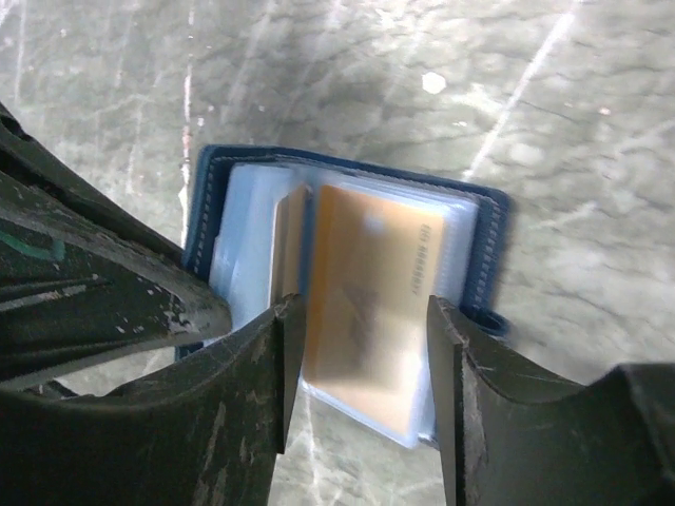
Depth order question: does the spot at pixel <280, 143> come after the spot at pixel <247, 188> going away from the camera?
yes
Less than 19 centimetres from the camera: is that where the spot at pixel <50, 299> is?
yes
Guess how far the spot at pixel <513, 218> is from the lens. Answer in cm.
It's roughly 14.9 centimetres from the lens.
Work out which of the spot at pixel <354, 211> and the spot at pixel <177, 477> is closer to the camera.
Closer: the spot at pixel <177, 477>
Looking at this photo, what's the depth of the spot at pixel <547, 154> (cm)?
Roughly 13.9 centimetres from the viewpoint.
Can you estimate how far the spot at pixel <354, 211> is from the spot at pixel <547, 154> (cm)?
About 6.7 centimetres, straight-line.
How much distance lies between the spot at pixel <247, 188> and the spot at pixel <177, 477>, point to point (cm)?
Around 8.3 centimetres.
